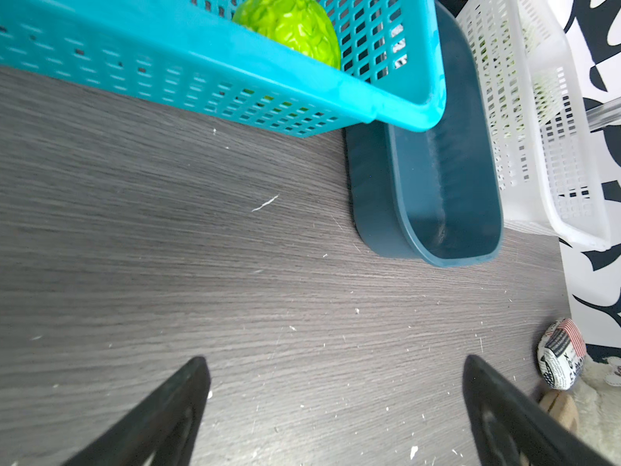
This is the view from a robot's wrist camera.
between the teal basket located at (x=169, y=52) and the bumpy green custard apple, the one farther from the fingertips is the bumpy green custard apple.
To line up with the dark blue tub located at (x=425, y=193), the gripper should sidestep right.
toward the dark blue tub located at (x=425, y=193), the camera-relative depth direction for the bumpy green custard apple: farther
Considering only the image's vertical axis, the way the bumpy green custard apple lies from the dark blue tub located at (x=425, y=193) is up.
